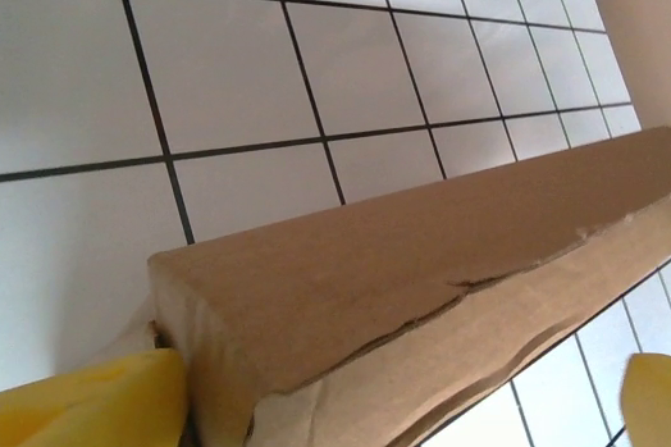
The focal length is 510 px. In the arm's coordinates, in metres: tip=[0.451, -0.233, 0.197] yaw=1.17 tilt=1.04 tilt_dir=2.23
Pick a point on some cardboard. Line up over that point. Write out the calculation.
Cardboard: at (348, 327)
Spot straight below the gripper: (137, 391)
Offset right in the picture ≈ -0.012 m (as if seen from straight overhead; perspective puts the point's pixel right of the landing spot)
Offset up in the picture ≈ 0.008 m
Picture right, in the arm's axes = (cos(yaw), sin(yaw)) = (cos(1.17), sin(1.17)) = (0.390, 0.921)
Picture up, in the arm's axes = (-sin(yaw), cos(yaw)) = (-0.921, 0.390)
Move = offset right · picture right + offset up · picture up = -0.012 · (0.390, 0.921) + 0.008 · (-0.921, 0.390) = (-0.012, -0.008) m
Target = tip + move = (0.451, -0.233) + (-0.012, -0.008) = (0.439, -0.241) m
Distance to move = √((-0.012)² + (-0.008)²) = 0.014 m
Already lined up (within 0.02 m)? 0.014 < 0.02, so yes
